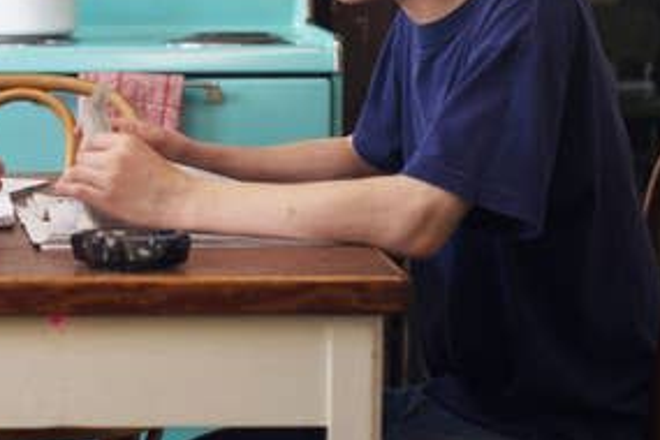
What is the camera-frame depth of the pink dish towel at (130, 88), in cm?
394.1
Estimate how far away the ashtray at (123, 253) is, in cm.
185.9
